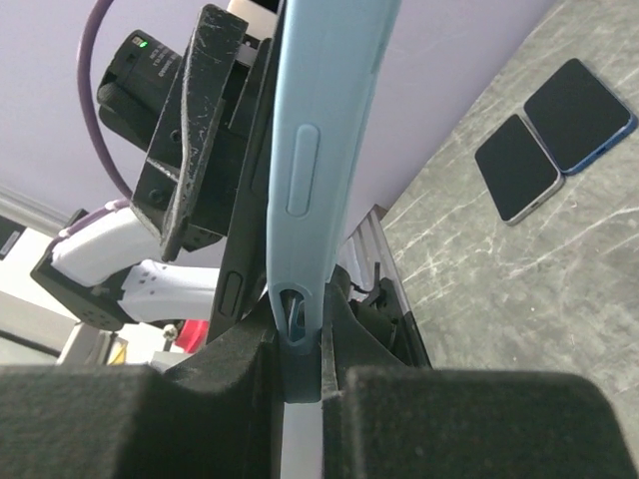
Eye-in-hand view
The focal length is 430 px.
The point at <425, 258>: more than 14 in from the lens or not? Write 1 for yes and 0 for no. -> 1
Guess how far the point at <150, 84> is from the lens. Answer in inches. Round it. Leave out the unit. -> 11
Camera-to-point at <620, 129> range? Answer in inches. Round it. Leave out the unit. -> 14
How far would I have to move to get from the point at <150, 84> to the point at <267, 307> in a straight line? Answer in inches. Round it. Leave out the unit. -> 8
How far from the point at <425, 258> is the point at <620, 129>? Answer in inches. Round it. Leave out the unit. -> 10
